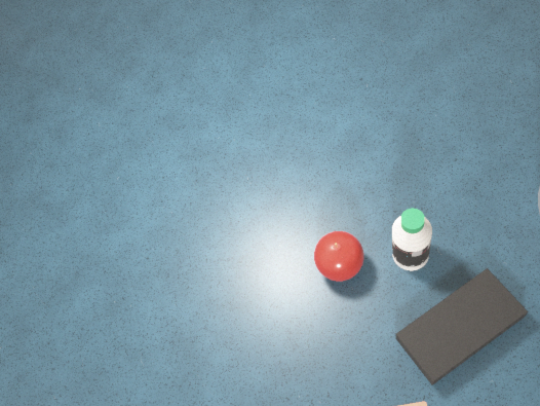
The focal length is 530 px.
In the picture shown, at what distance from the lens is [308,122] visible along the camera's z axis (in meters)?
0.922

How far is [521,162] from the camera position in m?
0.801

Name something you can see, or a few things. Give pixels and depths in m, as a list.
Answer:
- bottle (411, 240): 0.683 m
- box (460, 326): 0.680 m

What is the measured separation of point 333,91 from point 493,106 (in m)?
0.267

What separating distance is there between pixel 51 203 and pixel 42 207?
0.018 metres

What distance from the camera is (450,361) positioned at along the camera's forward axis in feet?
2.171

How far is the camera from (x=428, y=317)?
2.278ft

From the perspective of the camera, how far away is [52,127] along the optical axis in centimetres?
104.3

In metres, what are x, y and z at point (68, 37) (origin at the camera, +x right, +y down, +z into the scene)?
(-0.417, -0.342, 1.157)

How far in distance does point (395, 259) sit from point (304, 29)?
0.503 meters

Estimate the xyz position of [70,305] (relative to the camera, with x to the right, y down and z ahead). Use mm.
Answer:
(-314, 162, 851)

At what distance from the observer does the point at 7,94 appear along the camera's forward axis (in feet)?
3.653

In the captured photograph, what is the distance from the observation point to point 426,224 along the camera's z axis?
0.687 m

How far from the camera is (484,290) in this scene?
69.5 centimetres
